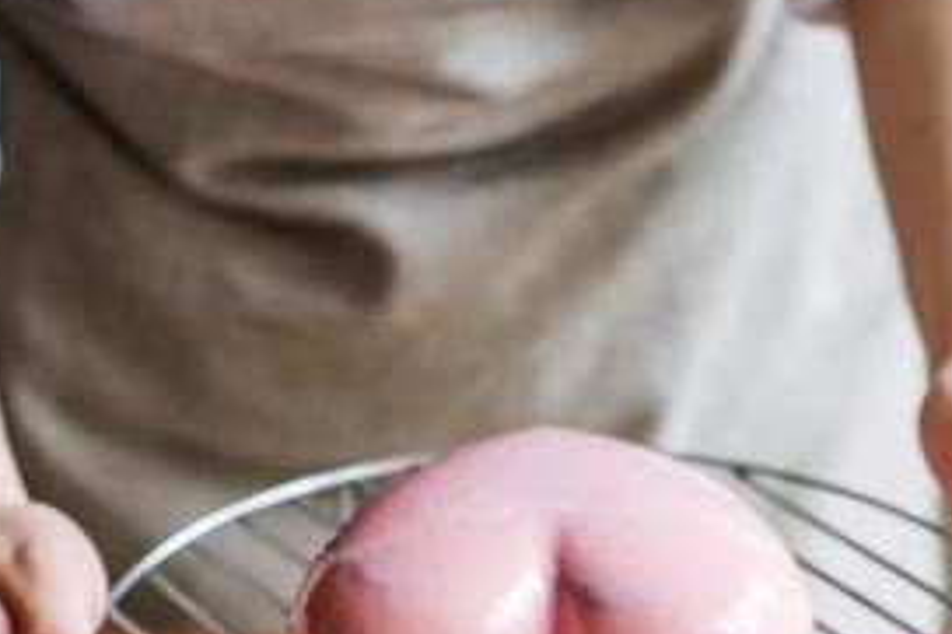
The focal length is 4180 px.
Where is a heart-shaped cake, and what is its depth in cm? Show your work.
Location: (551, 604)
Edge pixels: (292, 618), (803, 590)
Size in the image = √((803 - 292)² + (618 - 590)²) = 512 px
True size ≈ 12.8 cm
Distance from the camera = focal length × true size / size in the image = 4180 × 12.8 / 512 = 104.5 cm
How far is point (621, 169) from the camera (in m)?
1.39
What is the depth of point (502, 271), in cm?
139.9
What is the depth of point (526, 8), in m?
1.32
